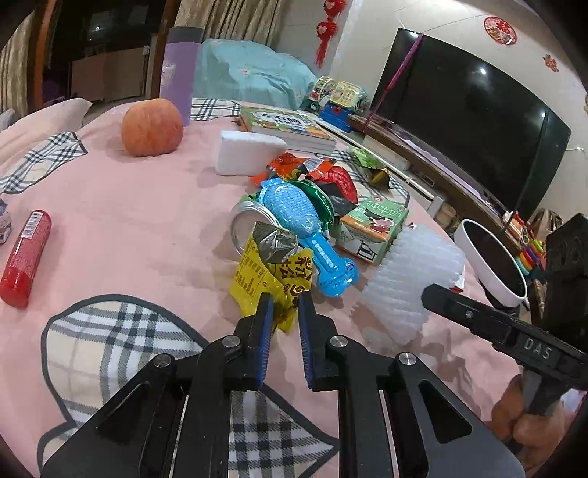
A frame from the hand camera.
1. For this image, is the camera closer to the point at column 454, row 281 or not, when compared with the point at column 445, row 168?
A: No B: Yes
B
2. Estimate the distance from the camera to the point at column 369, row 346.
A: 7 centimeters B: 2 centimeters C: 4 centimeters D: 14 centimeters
D
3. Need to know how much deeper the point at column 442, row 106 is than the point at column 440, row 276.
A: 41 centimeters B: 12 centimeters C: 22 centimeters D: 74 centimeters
D
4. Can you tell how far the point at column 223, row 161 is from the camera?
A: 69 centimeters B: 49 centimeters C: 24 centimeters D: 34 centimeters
C
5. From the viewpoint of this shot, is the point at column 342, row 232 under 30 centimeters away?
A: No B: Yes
B
